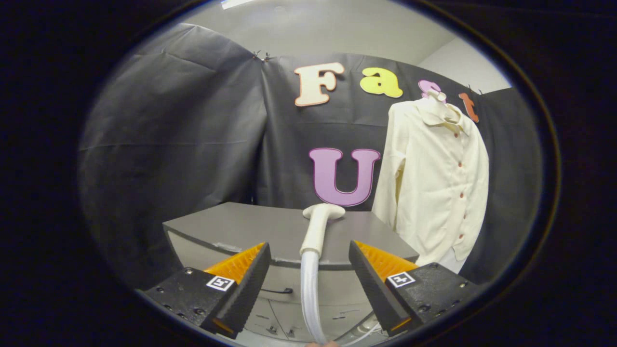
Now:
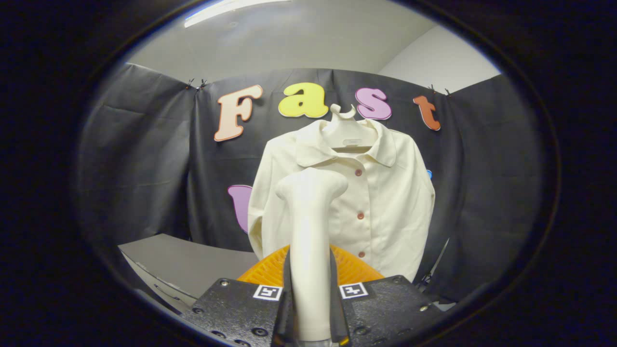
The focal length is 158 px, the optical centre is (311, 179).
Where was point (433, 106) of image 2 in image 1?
[472, 102]
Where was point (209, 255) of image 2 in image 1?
hidden
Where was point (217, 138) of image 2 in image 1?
[298, 103]
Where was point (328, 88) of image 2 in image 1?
[398, 75]
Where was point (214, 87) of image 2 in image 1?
[283, 60]
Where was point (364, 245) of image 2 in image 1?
[463, 187]
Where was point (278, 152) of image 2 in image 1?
[409, 113]
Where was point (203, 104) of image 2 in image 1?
[273, 74]
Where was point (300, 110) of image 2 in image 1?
[380, 89]
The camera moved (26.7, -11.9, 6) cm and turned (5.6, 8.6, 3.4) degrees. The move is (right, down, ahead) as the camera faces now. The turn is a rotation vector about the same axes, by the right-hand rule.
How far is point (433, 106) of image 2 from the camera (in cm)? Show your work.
Match in image 1: (472, 102)
Lens distortion: too large to triangulate
Depth by eye: about 65.2 cm
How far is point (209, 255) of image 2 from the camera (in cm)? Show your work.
Match in image 1: hidden, so can't triangulate
Depth by eye: about 34.3 cm
